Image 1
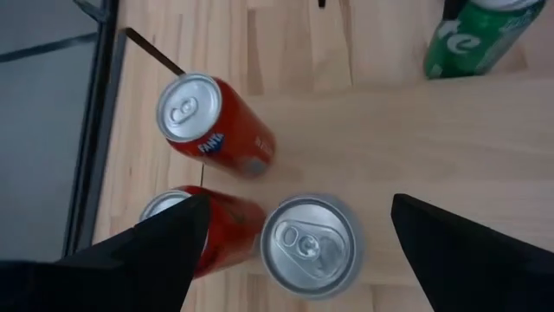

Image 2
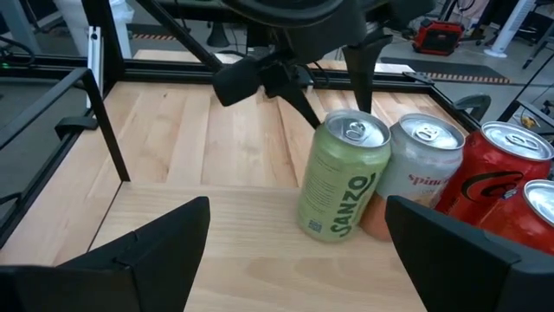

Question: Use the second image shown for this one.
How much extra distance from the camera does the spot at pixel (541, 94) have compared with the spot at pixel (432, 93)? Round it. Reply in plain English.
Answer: 2.17 m.

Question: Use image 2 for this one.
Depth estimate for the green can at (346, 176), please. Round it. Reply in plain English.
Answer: Depth: 0.23 m.

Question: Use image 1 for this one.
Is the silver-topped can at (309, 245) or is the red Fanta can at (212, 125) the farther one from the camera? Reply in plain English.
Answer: Farther: the red Fanta can

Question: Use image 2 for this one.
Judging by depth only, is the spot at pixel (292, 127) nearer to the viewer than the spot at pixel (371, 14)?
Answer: no

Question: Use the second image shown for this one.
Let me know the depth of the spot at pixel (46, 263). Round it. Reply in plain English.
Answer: Maybe 0.28 m.

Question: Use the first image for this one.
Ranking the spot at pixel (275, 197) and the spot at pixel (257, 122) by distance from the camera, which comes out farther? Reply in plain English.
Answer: That would be the spot at pixel (275, 197).

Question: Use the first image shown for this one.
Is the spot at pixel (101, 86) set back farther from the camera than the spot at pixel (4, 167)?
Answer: no

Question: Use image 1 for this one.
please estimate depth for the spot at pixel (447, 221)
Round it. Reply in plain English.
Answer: I'd estimate 0.08 m.

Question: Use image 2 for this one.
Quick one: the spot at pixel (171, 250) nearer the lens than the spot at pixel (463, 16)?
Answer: yes

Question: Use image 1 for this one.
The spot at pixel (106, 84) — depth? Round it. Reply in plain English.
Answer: Depth: 0.45 m.

